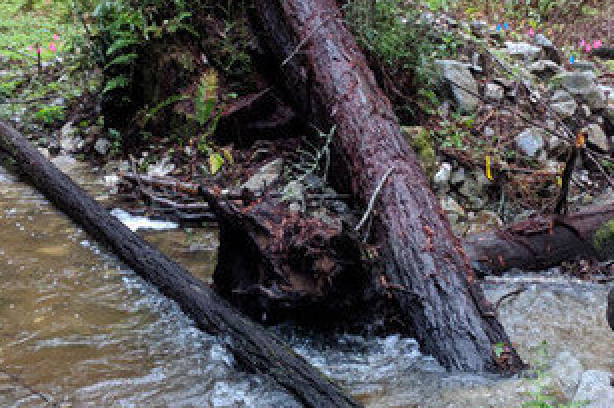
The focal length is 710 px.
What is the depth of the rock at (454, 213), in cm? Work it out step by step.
Edges: (442, 196), (462, 226)
True size: about 40.2 cm
Apparent size = sqrt((462 - 442)^2 + (226 - 196)^2) = 36 px
Distance from the camera = focal length * true size / apparent size = 710 * 40.2 / 36 = 792.8 cm
